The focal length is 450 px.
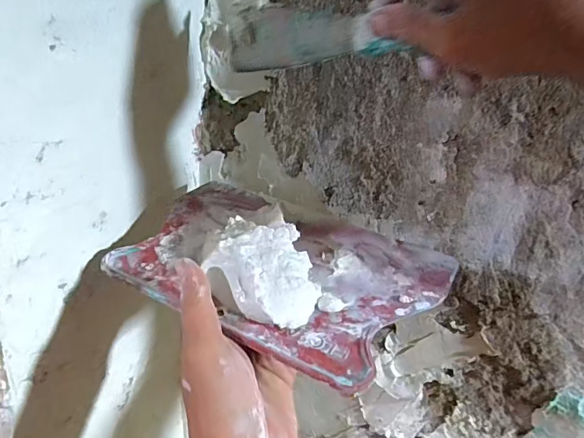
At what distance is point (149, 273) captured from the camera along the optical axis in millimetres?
277

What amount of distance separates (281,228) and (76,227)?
0.12 metres

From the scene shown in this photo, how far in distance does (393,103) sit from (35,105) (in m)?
0.24

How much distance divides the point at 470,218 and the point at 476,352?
133 millimetres

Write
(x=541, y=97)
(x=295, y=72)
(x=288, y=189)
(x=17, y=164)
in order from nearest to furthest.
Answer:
(x=17, y=164), (x=541, y=97), (x=295, y=72), (x=288, y=189)

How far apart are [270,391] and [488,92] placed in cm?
25.3

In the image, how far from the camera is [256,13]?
326mm

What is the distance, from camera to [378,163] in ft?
1.19

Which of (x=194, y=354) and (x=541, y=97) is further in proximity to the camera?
(x=541, y=97)

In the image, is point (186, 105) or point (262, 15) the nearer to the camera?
point (262, 15)

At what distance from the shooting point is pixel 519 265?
1.195 ft

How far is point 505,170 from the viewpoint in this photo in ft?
1.11

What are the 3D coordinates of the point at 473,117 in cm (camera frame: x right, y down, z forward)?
(13.4, -7.5, 33.1)

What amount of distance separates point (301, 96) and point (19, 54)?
207mm

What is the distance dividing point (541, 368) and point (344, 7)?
34.8 centimetres

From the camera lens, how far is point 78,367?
0.30 m

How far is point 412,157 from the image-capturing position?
355mm

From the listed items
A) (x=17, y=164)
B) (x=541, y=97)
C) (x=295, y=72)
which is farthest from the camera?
(x=295, y=72)

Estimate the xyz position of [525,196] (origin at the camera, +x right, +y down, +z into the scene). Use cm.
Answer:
(17.8, -1.7, 34.1)

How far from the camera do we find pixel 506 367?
1.331 ft

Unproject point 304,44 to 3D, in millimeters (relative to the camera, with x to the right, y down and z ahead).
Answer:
(9, -122, 311)

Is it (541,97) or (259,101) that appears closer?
(541,97)

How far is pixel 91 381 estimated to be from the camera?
32.1 centimetres
